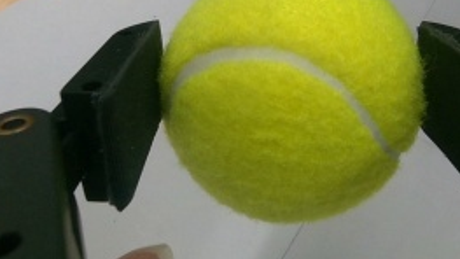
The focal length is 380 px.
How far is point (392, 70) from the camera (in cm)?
7.1
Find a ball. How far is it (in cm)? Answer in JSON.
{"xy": [291, 88], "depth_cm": 6.5}
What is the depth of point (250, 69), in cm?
6.6
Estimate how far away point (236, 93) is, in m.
0.07
